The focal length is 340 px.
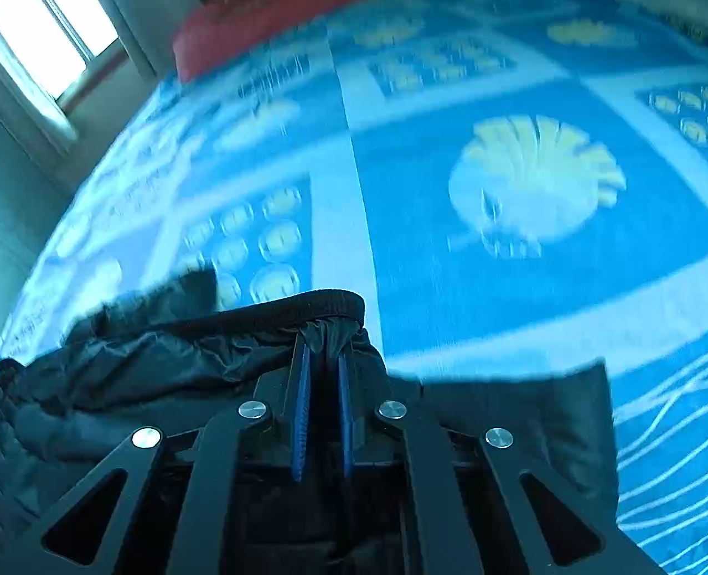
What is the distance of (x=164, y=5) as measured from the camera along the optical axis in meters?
0.90

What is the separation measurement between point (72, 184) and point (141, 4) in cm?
140.8

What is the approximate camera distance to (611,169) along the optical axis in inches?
7.02

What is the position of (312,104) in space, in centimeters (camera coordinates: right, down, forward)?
(-4.8, -22.5, 37.9)

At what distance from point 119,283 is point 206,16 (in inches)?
44.53

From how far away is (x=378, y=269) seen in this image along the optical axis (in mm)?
214

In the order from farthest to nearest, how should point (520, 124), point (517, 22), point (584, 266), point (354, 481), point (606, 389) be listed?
point (517, 22)
point (520, 124)
point (584, 266)
point (606, 389)
point (354, 481)

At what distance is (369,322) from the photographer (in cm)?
19.7

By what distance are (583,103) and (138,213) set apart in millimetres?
553

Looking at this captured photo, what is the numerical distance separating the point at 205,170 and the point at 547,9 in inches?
23.61

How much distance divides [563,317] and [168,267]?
331mm

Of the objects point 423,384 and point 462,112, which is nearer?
point 423,384

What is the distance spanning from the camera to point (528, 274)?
17.3 cm

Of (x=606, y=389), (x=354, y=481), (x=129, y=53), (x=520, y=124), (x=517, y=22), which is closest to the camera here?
(x=354, y=481)

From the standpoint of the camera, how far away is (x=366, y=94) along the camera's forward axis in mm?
345

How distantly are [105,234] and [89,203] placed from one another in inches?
11.20

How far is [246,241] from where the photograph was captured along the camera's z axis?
0.28 metres

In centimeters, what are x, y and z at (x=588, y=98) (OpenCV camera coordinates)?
(21.8, -16.2, 21.9)

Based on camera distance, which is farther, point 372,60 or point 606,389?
point 372,60

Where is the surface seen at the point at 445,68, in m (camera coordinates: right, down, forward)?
(0.110, -0.246, 0.323)

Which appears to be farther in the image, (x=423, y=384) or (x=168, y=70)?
(x=168, y=70)

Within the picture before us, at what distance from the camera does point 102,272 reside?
362mm

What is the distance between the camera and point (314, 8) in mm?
760
